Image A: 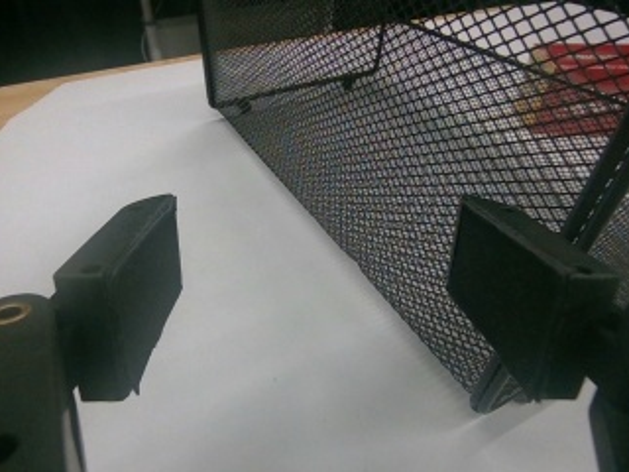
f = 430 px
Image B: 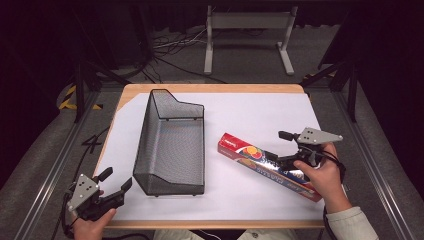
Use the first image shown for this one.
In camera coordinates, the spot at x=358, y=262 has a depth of twenty-three centimetres.
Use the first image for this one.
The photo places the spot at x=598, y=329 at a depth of eight centimetres.
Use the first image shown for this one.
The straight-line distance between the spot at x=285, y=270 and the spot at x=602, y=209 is fifteen centimetres.
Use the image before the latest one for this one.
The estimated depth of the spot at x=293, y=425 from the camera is seventeen centimetres.
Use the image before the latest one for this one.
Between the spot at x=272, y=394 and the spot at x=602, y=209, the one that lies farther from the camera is the spot at x=272, y=394.
